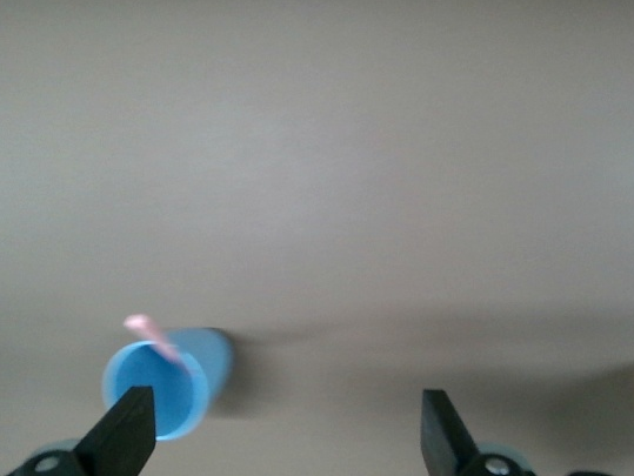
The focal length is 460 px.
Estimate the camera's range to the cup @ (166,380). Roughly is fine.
40 cm
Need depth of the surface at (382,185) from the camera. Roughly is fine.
43 cm
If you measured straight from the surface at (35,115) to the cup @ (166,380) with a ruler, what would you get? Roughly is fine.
31 cm
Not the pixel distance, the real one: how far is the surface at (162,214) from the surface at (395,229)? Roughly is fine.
23 cm
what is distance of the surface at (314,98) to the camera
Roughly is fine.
43 cm
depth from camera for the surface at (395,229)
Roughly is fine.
43 cm
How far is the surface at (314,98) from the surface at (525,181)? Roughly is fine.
21 cm
